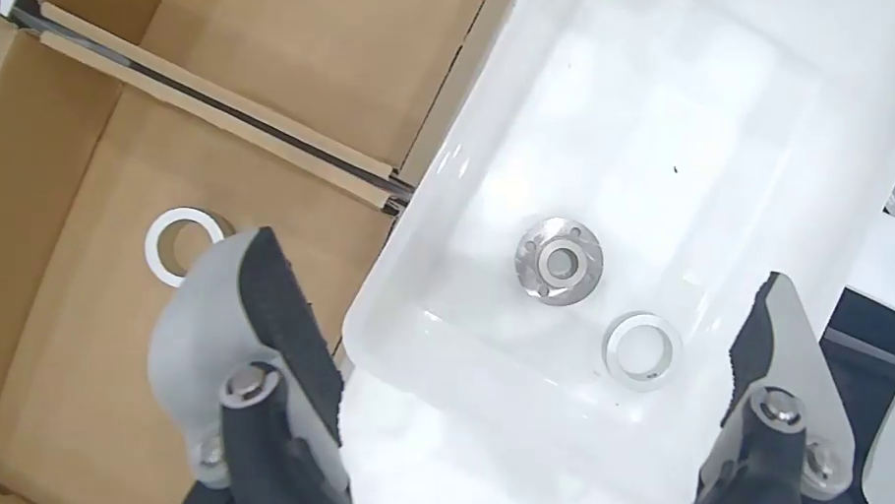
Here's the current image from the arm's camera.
Q: How wide does the hand have to open to take the round metal flange? Reply in plain English.
A: About 5.6cm.
